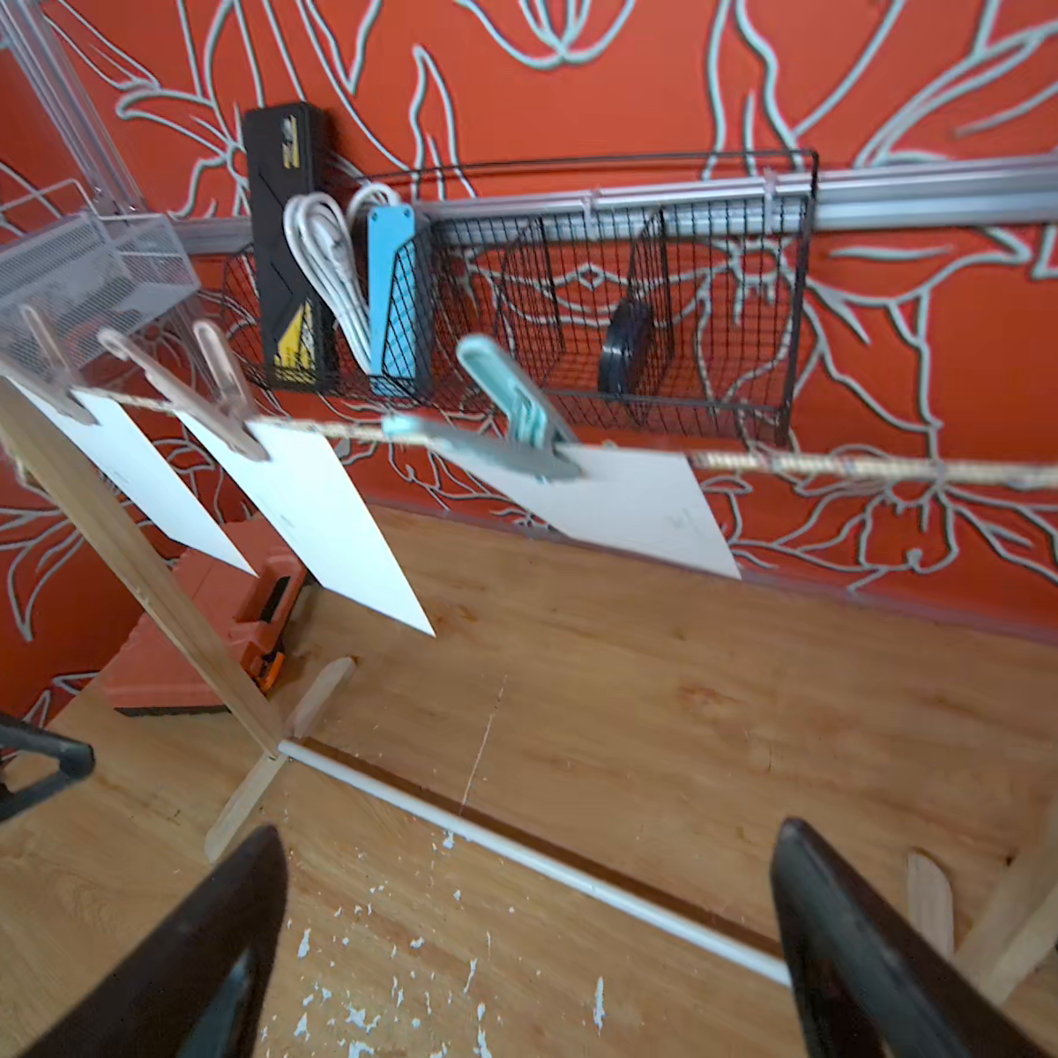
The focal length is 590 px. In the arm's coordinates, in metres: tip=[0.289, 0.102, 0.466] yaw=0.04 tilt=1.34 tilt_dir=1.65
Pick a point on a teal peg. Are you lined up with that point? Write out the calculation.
Teal peg: at (518, 411)
Where the gripper would land if it went straight down: below the picture
Offset right in the picture: about -0.004 m
Offset up in the picture: about 0.115 m
Picture right, in the arm's axes = (cos(yaw), sin(yaw)) = (cos(0.04), sin(0.04)) = (0.999, 0.040)
Picture up, in the arm's axes = (-sin(yaw), cos(yaw)) = (-0.040, 0.999)
Move = offset right * picture right + offset up * picture up = -0.004 * (0.999, 0.040) + 0.115 * (-0.040, 0.999) = (-0.009, 0.115) m
New position = tip + move = (0.289, 0.102) + (-0.009, 0.115) = (0.280, 0.217) m
Length of the move = sqrt((-0.009)^2 + 0.115^2) = 0.115 m
Lined up (within 0.02 m)? 0.115 >= 0.02, so no
